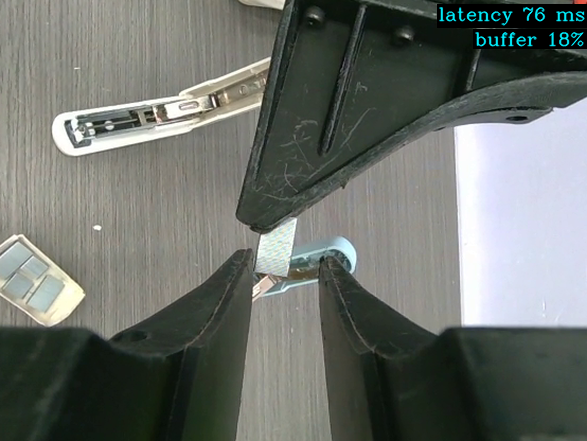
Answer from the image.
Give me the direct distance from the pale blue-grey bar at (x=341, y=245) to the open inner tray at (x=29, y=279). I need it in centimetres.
20.7

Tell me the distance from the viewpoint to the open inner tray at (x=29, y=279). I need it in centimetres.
26.3

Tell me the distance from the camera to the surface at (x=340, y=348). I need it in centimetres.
8.4

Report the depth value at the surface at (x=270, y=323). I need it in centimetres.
39.2

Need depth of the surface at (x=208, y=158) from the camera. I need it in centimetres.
35.5

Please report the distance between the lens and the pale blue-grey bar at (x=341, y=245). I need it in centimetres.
29.9

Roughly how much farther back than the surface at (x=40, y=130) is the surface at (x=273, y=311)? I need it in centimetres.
12.1

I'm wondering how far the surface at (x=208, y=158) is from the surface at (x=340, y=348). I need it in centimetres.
29.4

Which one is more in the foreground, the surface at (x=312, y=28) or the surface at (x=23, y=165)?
surface at (x=312, y=28)

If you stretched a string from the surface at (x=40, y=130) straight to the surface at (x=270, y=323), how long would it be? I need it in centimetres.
24.6

